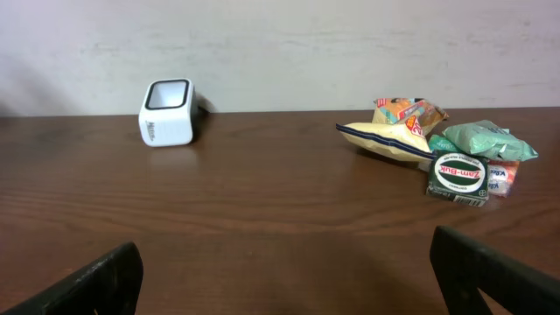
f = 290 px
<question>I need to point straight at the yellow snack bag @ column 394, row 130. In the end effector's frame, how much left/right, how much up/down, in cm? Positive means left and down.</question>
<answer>-15.3, 5.4</answer>
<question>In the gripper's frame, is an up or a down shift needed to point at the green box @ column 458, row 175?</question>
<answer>down</answer>
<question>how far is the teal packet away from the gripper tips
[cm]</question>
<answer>34.2</answer>
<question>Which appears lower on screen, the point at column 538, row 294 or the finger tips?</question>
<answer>the point at column 538, row 294</answer>
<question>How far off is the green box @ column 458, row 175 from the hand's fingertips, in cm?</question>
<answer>33.1</answer>
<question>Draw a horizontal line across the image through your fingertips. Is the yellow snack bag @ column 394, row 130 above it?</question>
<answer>yes</answer>
